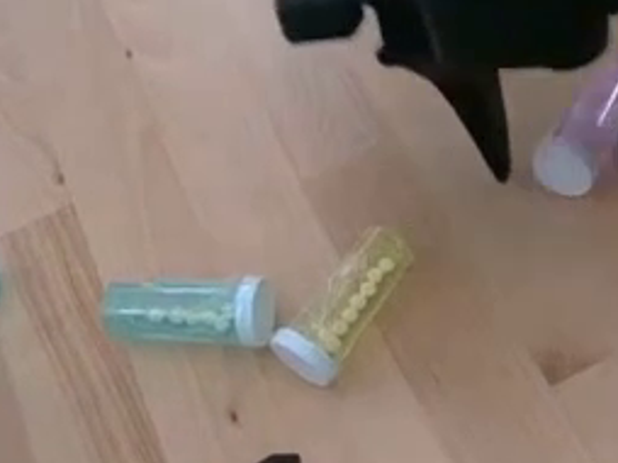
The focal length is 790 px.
Prompt: What is the maximum extent of the pale teal bottle at column 198, row 313, in inches? Format: JSON
Response: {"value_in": 2.6}

Prompt: In the real world, how wide is the pale teal bottle at column 198, row 313, in inches? Format: JSON
Response: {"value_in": 0.9}

Prompt: Say the depth of the pale teal bottle at column 198, row 313. (Unit: inches) Format: JSON
Response: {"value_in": 11.7}

